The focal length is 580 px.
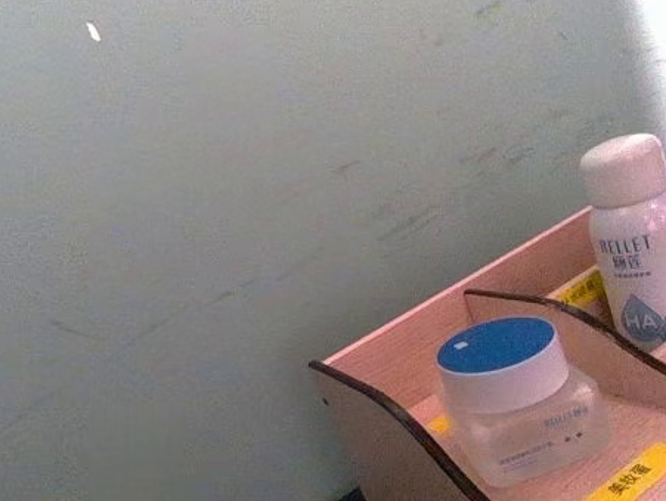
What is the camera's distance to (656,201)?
0.310 meters

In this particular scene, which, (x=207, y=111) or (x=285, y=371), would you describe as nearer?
(x=207, y=111)

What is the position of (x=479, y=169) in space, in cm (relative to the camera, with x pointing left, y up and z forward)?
(-10.9, 6.1, 45.3)

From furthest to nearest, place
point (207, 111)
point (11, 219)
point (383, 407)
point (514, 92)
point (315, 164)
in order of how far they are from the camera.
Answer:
1. point (514, 92)
2. point (315, 164)
3. point (207, 111)
4. point (11, 219)
5. point (383, 407)

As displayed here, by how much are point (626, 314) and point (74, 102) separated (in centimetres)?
33.3

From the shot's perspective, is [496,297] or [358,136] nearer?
[496,297]

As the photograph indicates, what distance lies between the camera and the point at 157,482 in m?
0.386

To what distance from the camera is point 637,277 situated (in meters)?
0.319

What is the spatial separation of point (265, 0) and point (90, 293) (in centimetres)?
21.1

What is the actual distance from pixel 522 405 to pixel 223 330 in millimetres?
196

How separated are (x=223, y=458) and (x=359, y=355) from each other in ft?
0.461

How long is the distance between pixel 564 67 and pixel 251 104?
25.4cm

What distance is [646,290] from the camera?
31.7 centimetres

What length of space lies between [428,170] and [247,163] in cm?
13.7

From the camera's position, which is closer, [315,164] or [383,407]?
[383,407]

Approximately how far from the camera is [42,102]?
0.321 meters

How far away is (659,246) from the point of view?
0.310m

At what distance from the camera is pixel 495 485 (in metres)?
0.294

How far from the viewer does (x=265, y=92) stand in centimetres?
37.5

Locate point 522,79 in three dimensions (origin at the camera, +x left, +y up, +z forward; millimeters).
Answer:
(-141, 128, 456)

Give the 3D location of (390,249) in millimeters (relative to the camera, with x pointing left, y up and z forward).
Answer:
(-41, 1, 432)

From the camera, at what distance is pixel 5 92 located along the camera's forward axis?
1.025 ft

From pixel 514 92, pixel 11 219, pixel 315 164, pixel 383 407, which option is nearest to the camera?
pixel 383 407
